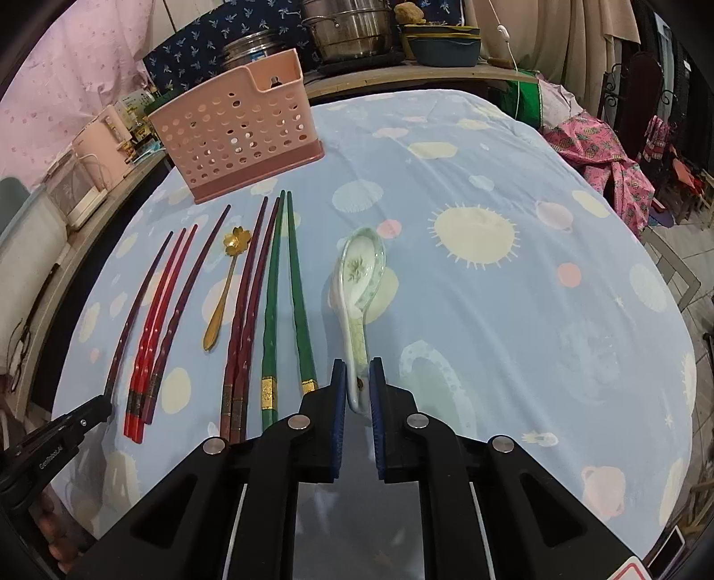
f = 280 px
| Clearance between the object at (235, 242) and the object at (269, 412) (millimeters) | 32 |
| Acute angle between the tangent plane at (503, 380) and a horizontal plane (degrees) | 0 |
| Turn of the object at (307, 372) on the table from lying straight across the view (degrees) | 81 |
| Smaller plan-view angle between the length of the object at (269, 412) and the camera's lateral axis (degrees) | 88 |
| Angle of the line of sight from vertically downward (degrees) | 38 |
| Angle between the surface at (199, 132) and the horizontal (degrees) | 89 |
